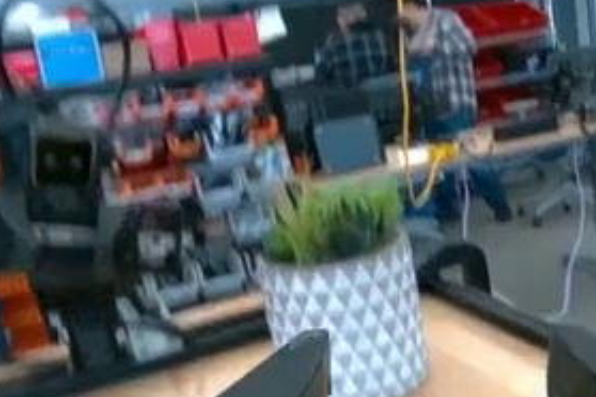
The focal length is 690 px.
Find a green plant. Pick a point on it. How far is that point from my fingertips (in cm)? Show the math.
Where the fingertips would meet: at (434, 354), depth ≈ 10.9 cm
Green plant: at (336, 220), depth ≈ 55.0 cm
Ahead = object depth - fingertip depth = 55.0 - 10.9 = 44.1 cm
Right of the fingertips ≈ -3.5 cm
Down from the fingertips ≈ -3.1 cm
Total distance = √(ahead² + right² + down²) = √(44.1² + (-3.5)² + (-3.1)²) = 44.3 cm
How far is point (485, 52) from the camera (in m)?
3.987
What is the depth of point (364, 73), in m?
2.772
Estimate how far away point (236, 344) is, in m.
0.738
